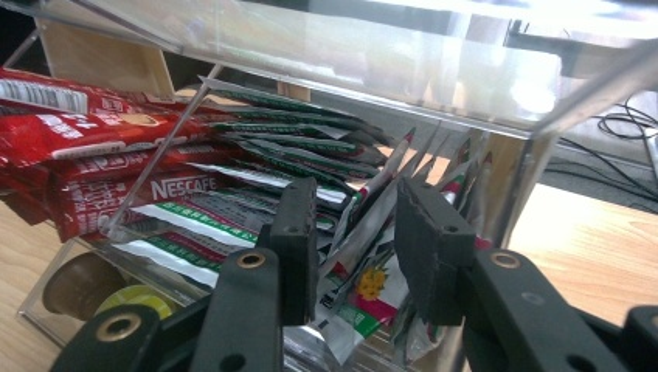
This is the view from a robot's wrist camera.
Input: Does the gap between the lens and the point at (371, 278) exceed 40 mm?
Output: yes
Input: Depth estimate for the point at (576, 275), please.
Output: 348 mm
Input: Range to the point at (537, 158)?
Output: 103 mm
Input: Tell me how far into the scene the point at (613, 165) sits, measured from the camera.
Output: 1454 mm
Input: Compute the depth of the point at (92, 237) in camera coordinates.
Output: 126 mm
